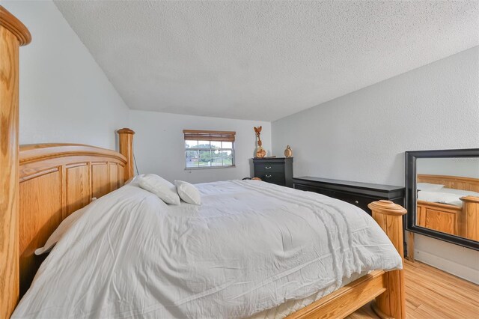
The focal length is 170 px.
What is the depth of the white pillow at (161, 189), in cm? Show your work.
Edge pixels: (136, 177), (180, 203)
Actual span ≈ 38.3 cm
Span in the image = √((180 - 136)² + (203 - 177)²) = 51 px
Distance from the camera = focal length × actual span / span in the image = 170 × 38.3 / 51 = 127.7 cm
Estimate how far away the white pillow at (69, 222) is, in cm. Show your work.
Edge pixels: (92, 197), (39, 255)
Actual span ≈ 33.5 cm
Span in the image = √((92 - 39)² + (255 - 197)²) = 79 px
Distance from the camera = focal length × actual span / span in the image = 170 × 33.5 / 79 = 72.1 cm
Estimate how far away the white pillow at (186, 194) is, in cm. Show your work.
Edge pixels: (174, 180), (201, 203)
Actual span ≈ 27.6 cm
Span in the image = √((201 - 174)² + (203 - 180)²) = 35 px
Distance from the camera = focal length × actual span / span in the image = 170 × 27.6 / 35 = 134.1 cm
